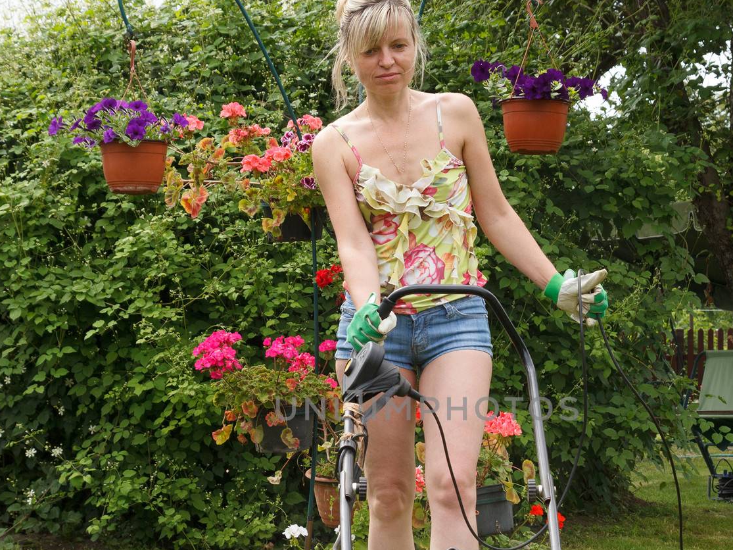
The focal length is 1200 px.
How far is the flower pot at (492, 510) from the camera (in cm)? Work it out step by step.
Edge pixels: (494, 484), (494, 535)
Real size ~ 18.9 cm
Size in pixels = 535 - 484 = 51 px
Distance from the camera = focal length * real size / size in pixels = 1200 * 18.9 / 51 = 444.7 cm
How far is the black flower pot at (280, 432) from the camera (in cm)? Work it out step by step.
Edge pixels: (254, 427), (313, 427)
Real size ~ 24.0 cm
Size in pixels = 313 - 254 = 59 px
Distance from the camera = focal length * real size / size in pixels = 1200 * 24.0 / 59 = 488.1 cm
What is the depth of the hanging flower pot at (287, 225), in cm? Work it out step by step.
Edge pixels: (262, 228), (309, 225)
Real size ~ 19.4 cm
Size in pixels = sqrt((309 - 262)**2 + (228 - 225)**2) = 47 px
Distance from the camera = focal length * real size / size in pixels = 1200 * 19.4 / 47 = 495.3 cm
